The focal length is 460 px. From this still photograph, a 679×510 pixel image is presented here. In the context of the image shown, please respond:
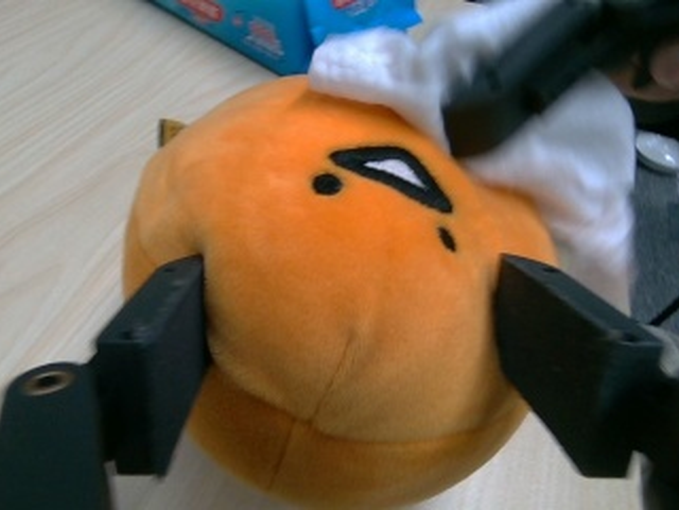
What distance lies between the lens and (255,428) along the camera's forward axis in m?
0.085

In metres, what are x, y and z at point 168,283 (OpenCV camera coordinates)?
(-0.029, 0.005, 0.077)

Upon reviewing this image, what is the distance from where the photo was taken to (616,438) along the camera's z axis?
0.070 metres

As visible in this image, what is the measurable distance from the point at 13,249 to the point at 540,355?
0.674ft

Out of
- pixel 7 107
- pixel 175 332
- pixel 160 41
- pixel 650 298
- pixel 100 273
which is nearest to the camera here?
pixel 175 332

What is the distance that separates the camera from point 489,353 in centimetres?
9.2

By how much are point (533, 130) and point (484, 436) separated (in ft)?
0.237

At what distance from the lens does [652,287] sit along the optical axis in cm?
111.0

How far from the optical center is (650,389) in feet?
0.220

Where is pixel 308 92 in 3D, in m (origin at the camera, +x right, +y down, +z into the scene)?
(-0.007, -0.036, 0.103)

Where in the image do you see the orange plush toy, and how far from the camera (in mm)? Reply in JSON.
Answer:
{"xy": [329, 296], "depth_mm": 92}

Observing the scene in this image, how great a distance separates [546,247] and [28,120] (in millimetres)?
269

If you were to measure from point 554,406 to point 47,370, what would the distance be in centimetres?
7.8

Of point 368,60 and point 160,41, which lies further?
point 160,41

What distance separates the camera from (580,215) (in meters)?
0.121

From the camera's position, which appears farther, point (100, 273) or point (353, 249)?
point (100, 273)

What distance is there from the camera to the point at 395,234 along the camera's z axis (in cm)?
9.4

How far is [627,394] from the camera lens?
0.067 metres
